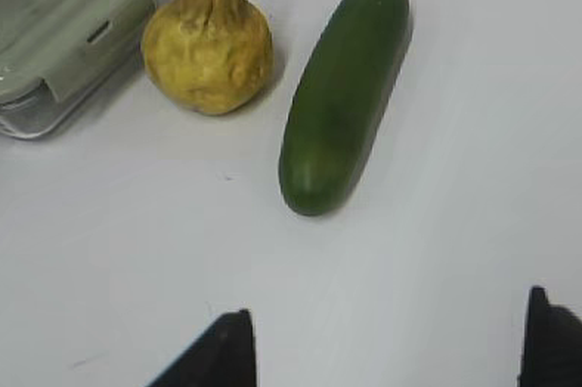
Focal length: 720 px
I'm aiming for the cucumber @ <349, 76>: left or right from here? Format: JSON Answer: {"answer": "left"}
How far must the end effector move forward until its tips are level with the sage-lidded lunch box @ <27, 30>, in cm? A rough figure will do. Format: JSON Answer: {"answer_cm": 30}
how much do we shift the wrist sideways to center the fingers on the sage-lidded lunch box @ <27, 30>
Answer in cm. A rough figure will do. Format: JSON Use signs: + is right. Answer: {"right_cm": -19}
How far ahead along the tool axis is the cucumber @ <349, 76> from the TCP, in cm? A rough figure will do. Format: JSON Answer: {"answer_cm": 30}
